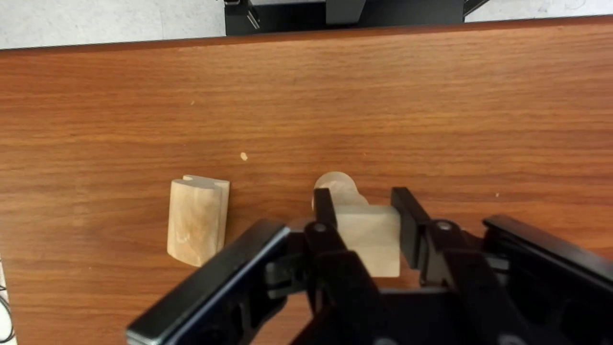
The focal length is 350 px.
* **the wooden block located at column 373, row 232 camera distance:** 0.159m.
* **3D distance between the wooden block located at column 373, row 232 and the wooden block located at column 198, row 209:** 0.112m.
